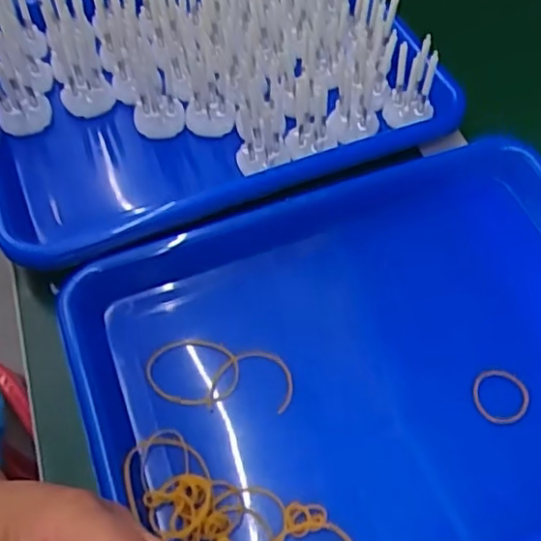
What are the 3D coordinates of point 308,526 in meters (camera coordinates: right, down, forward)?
(0.020, 0.131, 0.334)

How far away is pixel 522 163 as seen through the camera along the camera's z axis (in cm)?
43.2

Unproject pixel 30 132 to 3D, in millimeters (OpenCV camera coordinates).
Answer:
(-167, -97, 454)

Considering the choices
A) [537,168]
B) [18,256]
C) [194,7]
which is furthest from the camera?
[194,7]

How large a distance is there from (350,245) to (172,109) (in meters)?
0.159

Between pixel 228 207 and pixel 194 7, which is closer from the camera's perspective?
pixel 228 207

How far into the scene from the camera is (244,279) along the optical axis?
1.364 feet

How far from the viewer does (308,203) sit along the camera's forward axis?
41.5 cm

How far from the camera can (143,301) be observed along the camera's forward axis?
1.312 ft

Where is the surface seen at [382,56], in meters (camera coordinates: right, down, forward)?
(0.089, -0.169, 0.495)

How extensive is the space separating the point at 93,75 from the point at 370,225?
221mm

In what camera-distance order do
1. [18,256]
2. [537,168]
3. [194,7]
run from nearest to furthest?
[18,256], [537,168], [194,7]

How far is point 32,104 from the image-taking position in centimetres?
45.0

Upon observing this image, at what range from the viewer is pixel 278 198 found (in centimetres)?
41.3

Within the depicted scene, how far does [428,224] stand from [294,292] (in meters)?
0.101

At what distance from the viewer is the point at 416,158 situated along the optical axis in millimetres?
435

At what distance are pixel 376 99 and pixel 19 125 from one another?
255 millimetres

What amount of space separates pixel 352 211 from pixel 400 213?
33mm

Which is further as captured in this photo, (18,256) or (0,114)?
(0,114)

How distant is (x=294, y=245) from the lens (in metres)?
0.418

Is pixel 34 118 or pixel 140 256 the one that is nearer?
pixel 140 256

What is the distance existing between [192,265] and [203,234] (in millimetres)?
21

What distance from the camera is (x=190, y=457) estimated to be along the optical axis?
0.359 m
